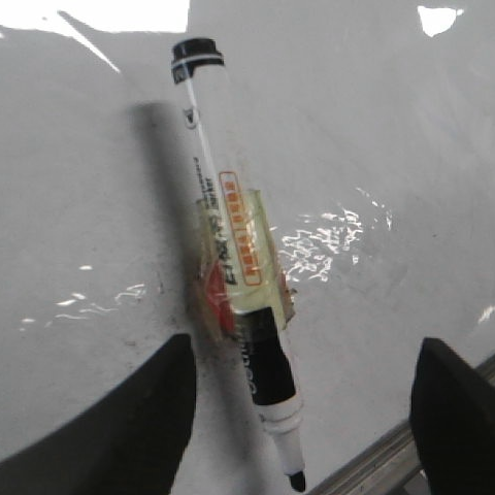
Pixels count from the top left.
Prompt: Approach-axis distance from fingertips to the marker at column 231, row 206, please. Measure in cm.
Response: Approx. 3.8 cm

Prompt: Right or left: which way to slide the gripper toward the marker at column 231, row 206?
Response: Left

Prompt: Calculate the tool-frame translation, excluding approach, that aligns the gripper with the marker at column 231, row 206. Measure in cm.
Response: Left 2.1 cm and up 2.7 cm

